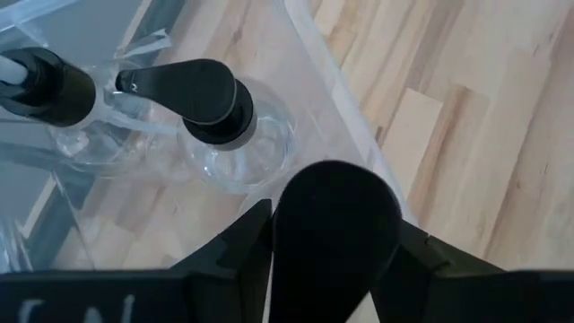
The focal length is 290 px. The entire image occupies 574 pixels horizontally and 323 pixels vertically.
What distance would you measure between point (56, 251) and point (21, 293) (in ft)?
1.012

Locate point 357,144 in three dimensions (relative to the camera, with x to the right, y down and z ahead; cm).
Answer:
(6.8, -1.9, 28.8)

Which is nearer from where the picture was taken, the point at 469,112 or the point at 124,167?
the point at 124,167

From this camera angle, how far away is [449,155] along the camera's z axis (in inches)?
11.48

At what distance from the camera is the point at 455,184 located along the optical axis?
0.290 m

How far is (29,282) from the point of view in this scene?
3.4 centimetres

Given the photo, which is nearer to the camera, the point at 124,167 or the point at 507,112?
the point at 124,167

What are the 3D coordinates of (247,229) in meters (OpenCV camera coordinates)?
(-0.011, 0.018, 0.079)

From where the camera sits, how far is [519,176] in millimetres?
293

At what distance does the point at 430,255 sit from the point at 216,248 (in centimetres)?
4.9

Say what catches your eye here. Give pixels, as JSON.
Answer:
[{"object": "bottles", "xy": [238, 135]}]

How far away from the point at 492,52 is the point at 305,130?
0.214m

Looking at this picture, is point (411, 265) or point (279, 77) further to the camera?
point (279, 77)

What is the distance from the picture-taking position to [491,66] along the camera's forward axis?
0.981 ft

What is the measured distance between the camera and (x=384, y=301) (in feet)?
0.267

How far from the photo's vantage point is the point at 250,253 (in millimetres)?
68

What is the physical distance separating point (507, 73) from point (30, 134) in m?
0.478

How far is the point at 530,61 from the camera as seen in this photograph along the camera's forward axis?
0.301m
